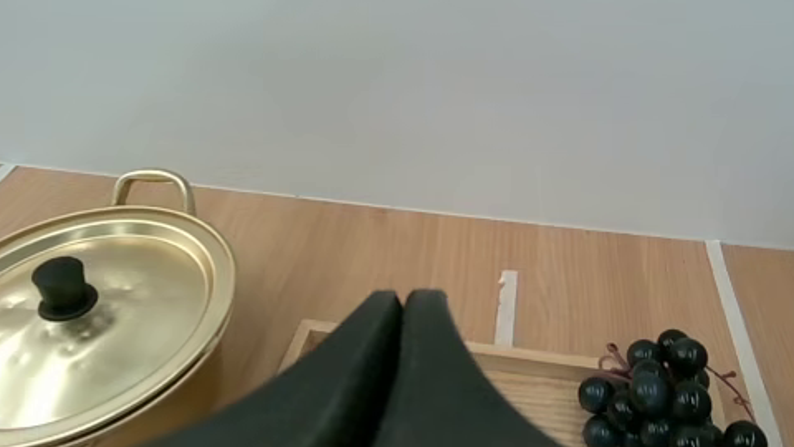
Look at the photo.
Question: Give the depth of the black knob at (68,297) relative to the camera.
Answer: about 0.332 meters

